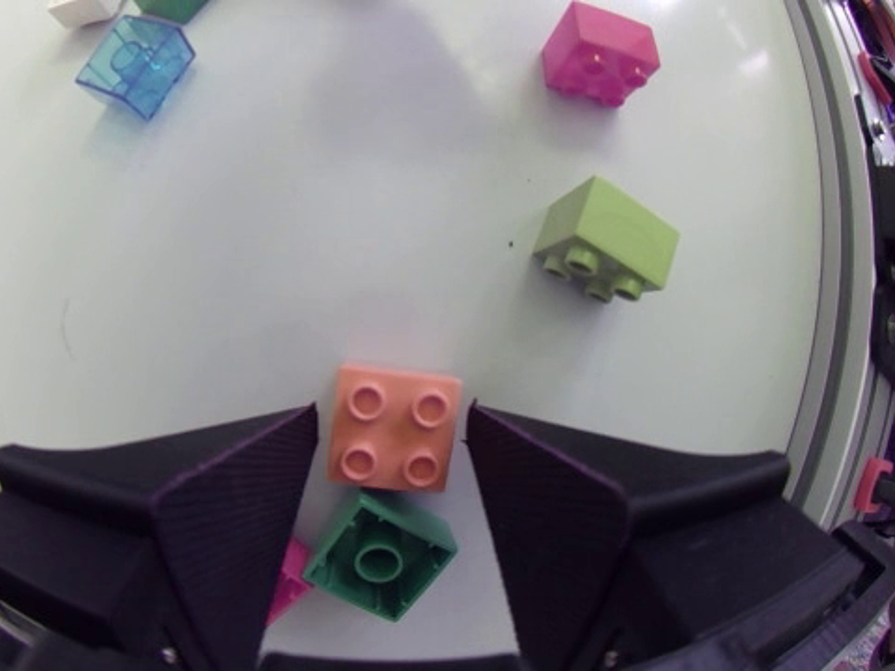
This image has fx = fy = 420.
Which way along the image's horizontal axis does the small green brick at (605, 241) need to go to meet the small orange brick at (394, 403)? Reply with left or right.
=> left
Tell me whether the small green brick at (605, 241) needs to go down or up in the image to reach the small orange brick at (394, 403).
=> down
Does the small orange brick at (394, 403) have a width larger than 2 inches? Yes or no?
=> no
